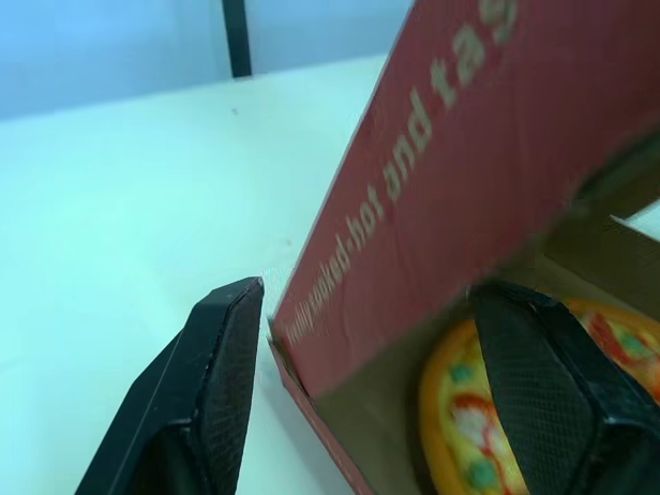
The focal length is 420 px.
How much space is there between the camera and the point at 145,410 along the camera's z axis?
0.199ft

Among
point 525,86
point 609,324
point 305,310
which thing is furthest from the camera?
point 609,324

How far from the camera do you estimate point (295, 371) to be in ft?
0.63

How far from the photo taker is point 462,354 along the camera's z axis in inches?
8.33

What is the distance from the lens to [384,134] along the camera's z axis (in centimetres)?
9.2

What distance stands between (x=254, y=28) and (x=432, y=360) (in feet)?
2.27

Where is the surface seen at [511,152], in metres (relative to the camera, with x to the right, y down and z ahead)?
(0.029, -0.015, 0.068)

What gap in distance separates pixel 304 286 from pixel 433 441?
100 millimetres

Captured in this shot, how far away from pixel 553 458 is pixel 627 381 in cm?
1.7

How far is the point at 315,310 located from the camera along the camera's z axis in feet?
0.49

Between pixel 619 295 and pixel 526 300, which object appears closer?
pixel 526 300

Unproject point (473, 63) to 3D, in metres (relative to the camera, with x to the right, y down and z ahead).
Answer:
(0.024, -0.031, 0.070)

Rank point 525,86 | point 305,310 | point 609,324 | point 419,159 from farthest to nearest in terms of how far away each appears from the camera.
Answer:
point 609,324 → point 305,310 → point 419,159 → point 525,86

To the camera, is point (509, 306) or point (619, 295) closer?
point (509, 306)

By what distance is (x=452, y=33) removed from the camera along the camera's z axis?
0.07 meters

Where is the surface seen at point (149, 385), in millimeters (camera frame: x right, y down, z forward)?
(-28, 21, 64)

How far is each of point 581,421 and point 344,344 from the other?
0.09m

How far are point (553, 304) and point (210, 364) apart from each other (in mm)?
63

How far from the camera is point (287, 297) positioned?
0.17 m

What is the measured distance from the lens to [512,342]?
8.1 centimetres

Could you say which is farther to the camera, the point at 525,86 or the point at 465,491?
the point at 465,491

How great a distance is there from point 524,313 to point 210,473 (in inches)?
2.36

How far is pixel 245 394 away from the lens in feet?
0.27
